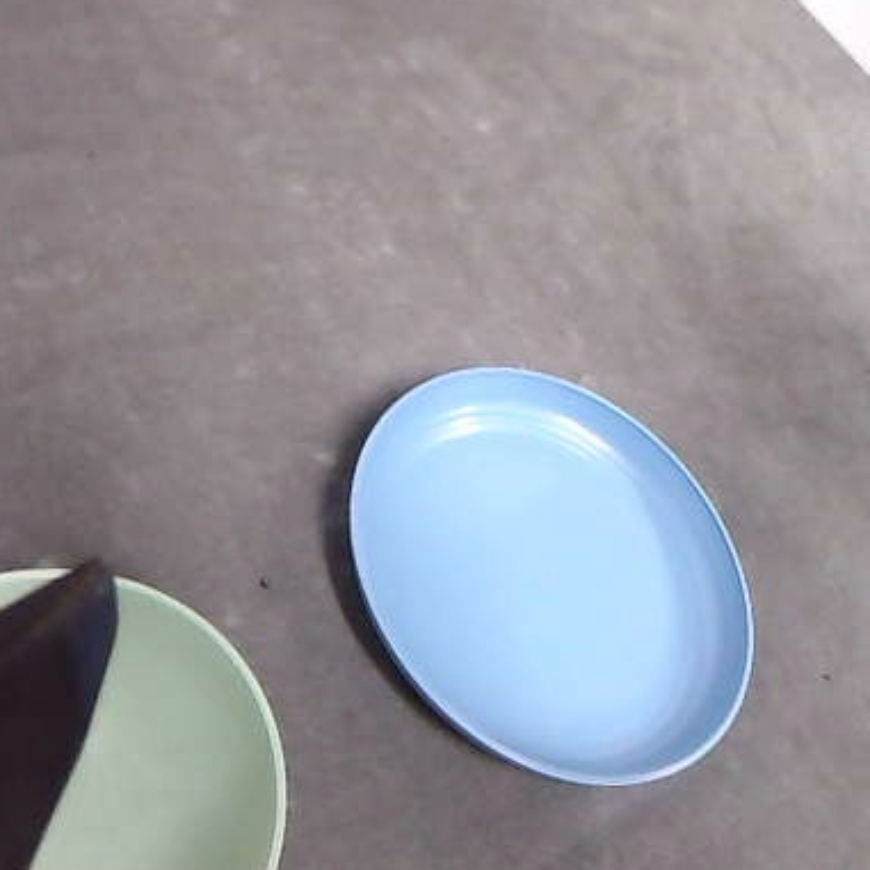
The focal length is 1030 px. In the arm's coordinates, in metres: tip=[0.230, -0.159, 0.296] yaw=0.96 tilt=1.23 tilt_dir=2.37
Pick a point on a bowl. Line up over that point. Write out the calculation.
Bowl: pixel (179, 745)
Going straight down, the gripper lands: below the picture
Error right in the picture ≈ -0.009 m
Error up in the picture ≈ 0.098 m
Picture right, in the arm's axes = (cos(yaw), sin(yaw)) = (cos(0.96), sin(0.96)) = (0.574, 0.819)
Picture up, in the arm's axes = (-sin(yaw), cos(yaw)) = (-0.819, 0.574)
Move = error right × picture right + error up × picture up = -0.009 × (0.574, 0.819) + 0.098 × (-0.819, 0.574) = (-0.085, 0.049) m
Goal = tip + move = (0.230, -0.159) + (-0.085, 0.049) = (0.145, -0.110) m
Distance to move = √((-0.085)² + 0.049²) = 0.098 m
Lined up to begin with (within 0.02 m)? 0.098 ≥ 0.02, so no
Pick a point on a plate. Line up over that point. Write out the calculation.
Plate: pixel (544, 572)
Going straight down, the gripper lands: below the picture
Error right in the picture ≈ 0.133 m
Error up in the picture ≈ 0.209 m
Picture right, in the arm's axes = (cos(yaw), sin(yaw)) = (cos(0.96), sin(0.96)) = (0.574, 0.819)
Picture up, in the arm's axes = (-sin(yaw), cos(yaw)) = (-0.819, 0.574)
Move = error right × picture right + error up × picture up = 0.133 × (0.574, 0.819) + 0.209 × (-0.819, 0.574) = (-0.095, 0.229) m
Goal = tip + move = (0.230, -0.159) + (-0.095, 0.229) = (0.135, 0.070) m
Distance to move = √((-0.095)² + 0.229²) = 0.248 m
Lined up to begin with (within 0.02 m)? 0.248 ≥ 0.02, so no
